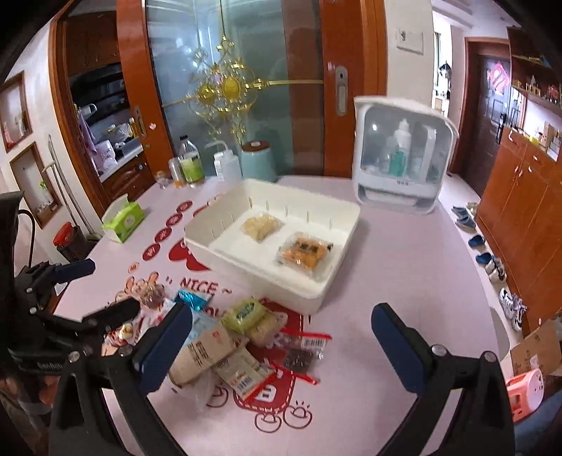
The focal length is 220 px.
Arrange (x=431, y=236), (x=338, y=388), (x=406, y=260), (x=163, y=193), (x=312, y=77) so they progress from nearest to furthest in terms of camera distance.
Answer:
(x=338, y=388)
(x=406, y=260)
(x=431, y=236)
(x=312, y=77)
(x=163, y=193)

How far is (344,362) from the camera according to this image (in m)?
0.291

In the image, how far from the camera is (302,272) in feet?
1.332

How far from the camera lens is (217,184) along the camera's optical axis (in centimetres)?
72.4

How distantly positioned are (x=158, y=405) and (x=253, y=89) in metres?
0.835

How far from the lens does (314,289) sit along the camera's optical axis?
0.386m

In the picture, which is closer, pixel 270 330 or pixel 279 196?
pixel 270 330

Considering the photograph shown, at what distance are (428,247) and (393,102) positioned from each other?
1.188 ft

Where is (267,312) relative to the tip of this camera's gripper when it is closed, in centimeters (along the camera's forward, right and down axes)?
(20.5, -2.4, 7.7)

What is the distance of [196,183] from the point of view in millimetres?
728

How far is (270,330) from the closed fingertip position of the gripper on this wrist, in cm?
21.7

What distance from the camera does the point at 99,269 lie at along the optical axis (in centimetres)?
46.6

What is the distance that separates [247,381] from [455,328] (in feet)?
1.286

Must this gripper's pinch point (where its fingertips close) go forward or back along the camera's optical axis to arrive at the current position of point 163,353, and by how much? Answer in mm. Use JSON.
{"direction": "back", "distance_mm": 56}

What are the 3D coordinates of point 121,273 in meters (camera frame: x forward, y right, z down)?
(0.454, -0.431, 0.084)

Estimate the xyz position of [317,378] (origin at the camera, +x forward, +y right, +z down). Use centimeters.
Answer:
(27.7, 5.5, 21.0)

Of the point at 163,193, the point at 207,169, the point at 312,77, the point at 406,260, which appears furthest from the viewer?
the point at 207,169

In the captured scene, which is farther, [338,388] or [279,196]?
[279,196]

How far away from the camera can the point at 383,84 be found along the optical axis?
0.441 metres

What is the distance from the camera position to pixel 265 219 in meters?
0.508

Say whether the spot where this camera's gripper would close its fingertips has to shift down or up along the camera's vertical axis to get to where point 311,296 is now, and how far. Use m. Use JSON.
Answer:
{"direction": "down", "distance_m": 0.040}

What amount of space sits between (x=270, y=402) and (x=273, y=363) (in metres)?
0.065

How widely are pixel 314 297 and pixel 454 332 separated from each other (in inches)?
11.86

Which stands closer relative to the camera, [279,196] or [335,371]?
[335,371]

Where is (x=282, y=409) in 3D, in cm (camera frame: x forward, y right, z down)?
(24.5, 0.1, 24.7)

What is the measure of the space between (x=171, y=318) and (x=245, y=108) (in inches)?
27.89

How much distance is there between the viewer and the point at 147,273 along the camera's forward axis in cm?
44.9
